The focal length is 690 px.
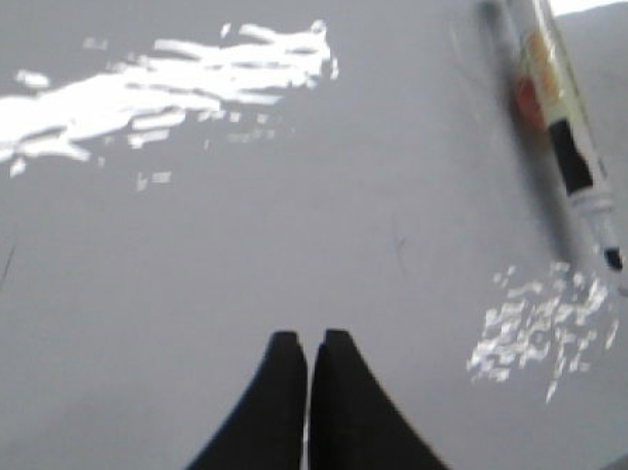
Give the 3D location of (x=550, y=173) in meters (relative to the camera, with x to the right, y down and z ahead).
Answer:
(0.095, -0.025, 0.280)

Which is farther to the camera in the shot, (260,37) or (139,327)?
(260,37)

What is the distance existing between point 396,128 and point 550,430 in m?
0.12

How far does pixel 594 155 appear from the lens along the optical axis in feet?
0.86

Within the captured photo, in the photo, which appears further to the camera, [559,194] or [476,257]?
[559,194]

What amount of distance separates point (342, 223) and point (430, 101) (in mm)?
68

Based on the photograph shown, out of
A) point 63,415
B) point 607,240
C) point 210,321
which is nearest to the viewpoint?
point 63,415

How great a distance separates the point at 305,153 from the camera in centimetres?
24.3

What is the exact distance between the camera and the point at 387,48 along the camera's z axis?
271 mm

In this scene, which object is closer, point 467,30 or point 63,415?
point 63,415

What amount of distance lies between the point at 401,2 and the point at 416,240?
10.4 cm

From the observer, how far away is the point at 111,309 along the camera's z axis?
0.20 metres

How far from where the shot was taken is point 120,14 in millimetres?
233

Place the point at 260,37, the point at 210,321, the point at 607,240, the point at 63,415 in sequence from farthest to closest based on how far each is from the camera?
the point at 607,240, the point at 260,37, the point at 210,321, the point at 63,415

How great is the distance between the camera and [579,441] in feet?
0.81

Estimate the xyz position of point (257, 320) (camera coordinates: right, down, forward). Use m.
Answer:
(-0.018, 0.027, 0.218)

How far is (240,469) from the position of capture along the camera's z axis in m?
0.08

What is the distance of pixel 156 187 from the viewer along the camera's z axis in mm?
219

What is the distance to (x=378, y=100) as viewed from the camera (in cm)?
26.1

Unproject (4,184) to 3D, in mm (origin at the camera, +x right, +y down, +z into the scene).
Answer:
(-91, -15, 203)

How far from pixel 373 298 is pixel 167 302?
6.8 cm

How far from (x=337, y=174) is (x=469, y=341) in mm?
74

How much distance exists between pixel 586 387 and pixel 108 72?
19.9 centimetres
